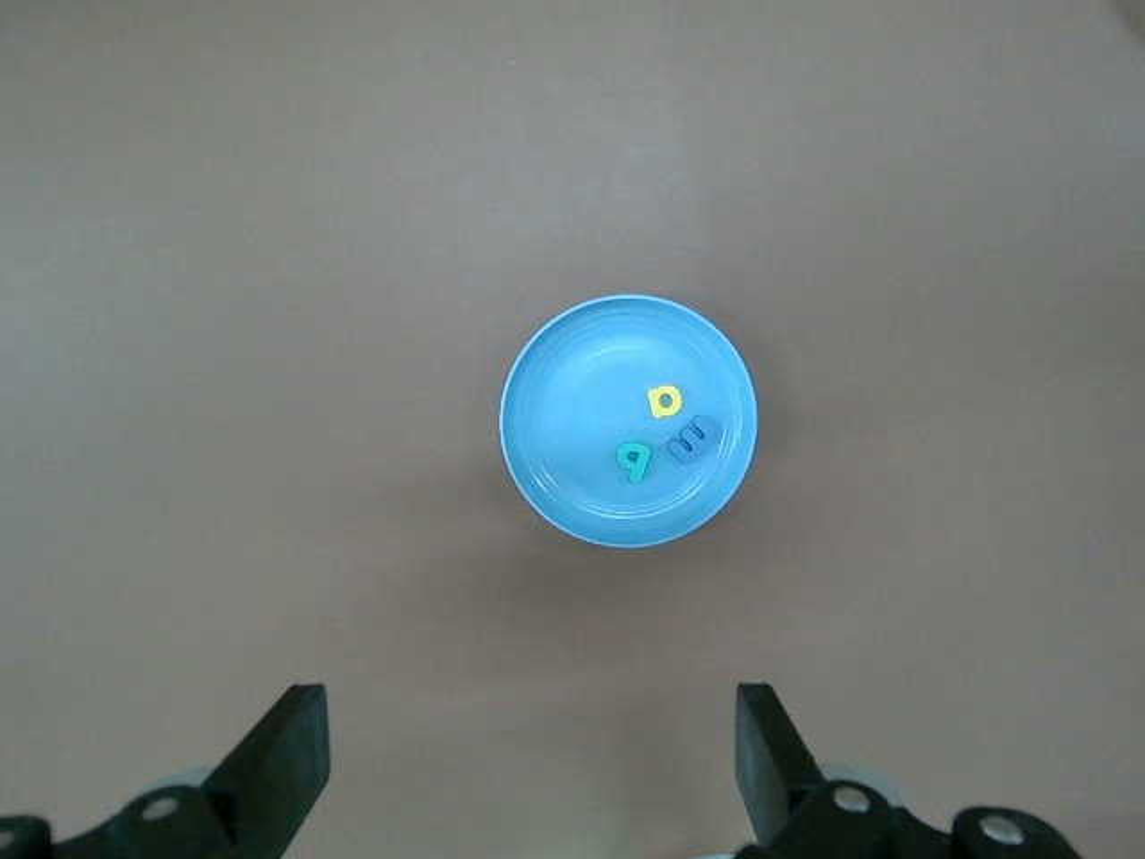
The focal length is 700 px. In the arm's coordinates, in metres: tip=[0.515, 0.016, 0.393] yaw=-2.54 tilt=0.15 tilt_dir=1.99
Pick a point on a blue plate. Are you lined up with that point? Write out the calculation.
Blue plate: at (630, 425)
Spot straight below the gripper: (577, 402)
Error right in the image: about 0.042 m
Error up in the image: about -0.019 m
Image right, in the arm's axes = (cos(yaw), sin(yaw)) = (cos(-2.54), sin(-2.54)) = (-0.824, -0.566)
Image up, in the arm's axes = (-sin(yaw), cos(yaw)) = (0.566, -0.824)
Move = error right * image right + error up * image up = 0.042 * (-0.824, -0.566) + (-0.019) * (0.566, -0.824) = (-0.045, -0.008) m
New position = tip + move = (0.515, 0.016) + (-0.045, -0.008) = (0.470, 0.008) m
Distance to move = sqrt((-0.045)^2 + (-0.008)^2) = 0.046 m
Lined up (within 0.02 m)? 0.046 >= 0.02, so no
